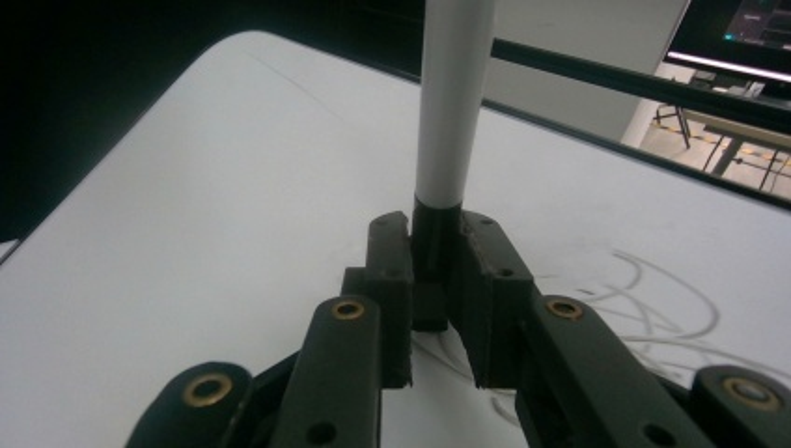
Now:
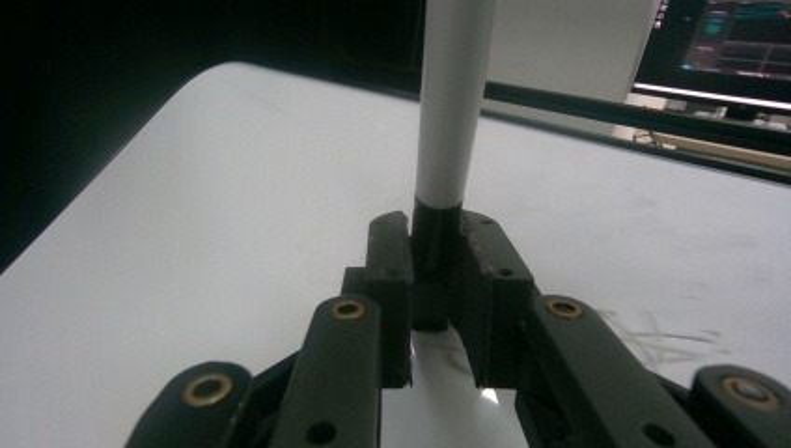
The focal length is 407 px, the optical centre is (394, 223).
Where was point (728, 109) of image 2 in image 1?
[766, 85]
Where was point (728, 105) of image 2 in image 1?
[766, 81]
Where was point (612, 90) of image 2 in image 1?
[644, 58]
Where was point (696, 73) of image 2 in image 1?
[737, 45]
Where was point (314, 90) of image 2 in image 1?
[334, 72]
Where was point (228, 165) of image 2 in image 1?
[239, 150]
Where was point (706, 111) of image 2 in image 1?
[741, 86]
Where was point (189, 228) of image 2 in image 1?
[197, 219]
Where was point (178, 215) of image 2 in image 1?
[186, 202]
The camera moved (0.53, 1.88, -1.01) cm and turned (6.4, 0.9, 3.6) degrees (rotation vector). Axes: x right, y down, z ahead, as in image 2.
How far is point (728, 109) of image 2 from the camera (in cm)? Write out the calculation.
In image 1: (766, 85)
Lens distortion: small
With the camera's turn undone = (766, 85) rotated by (-6.4, -0.9, -3.6) degrees = (735, 114)
Parallax in x = 735 - 728 = 7 px, too small to triangulate
Estimated depth ≈ 113.2 cm
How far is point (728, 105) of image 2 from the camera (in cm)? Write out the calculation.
In image 1: (766, 81)
Lens distortion: small
With the camera's turn undone = (766, 81) rotated by (-6.4, -0.9, -3.6) degrees = (734, 110)
Parallax in x = 734 - 728 = 6 px, too small to triangulate
Estimated depth ≈ 112.8 cm
